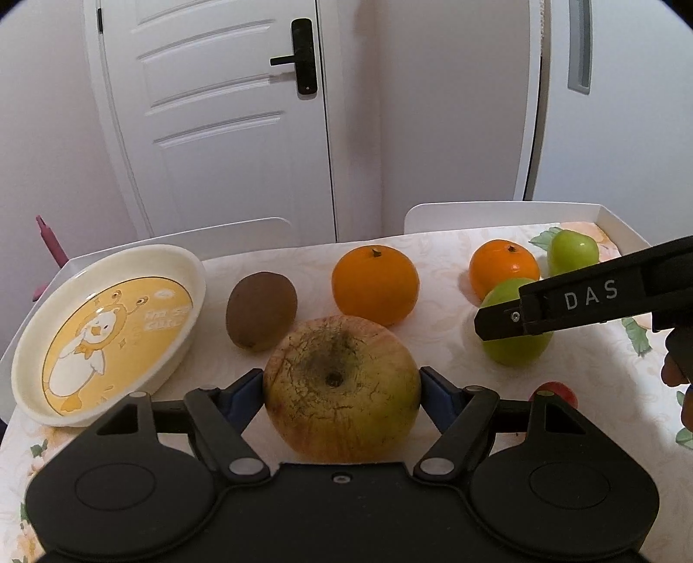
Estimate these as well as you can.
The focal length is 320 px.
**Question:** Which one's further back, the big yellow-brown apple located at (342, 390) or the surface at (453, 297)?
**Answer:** The surface at (453, 297).

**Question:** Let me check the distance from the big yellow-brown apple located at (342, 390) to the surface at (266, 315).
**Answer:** 10.3 cm.

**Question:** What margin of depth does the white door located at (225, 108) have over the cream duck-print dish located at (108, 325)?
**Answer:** 67.9 cm.

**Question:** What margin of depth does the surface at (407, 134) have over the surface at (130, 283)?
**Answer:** 50.0 cm.

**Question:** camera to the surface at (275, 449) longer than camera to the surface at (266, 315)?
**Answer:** Nope.

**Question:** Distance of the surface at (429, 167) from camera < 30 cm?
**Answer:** Nope.

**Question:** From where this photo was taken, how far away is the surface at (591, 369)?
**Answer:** 18.2 cm.

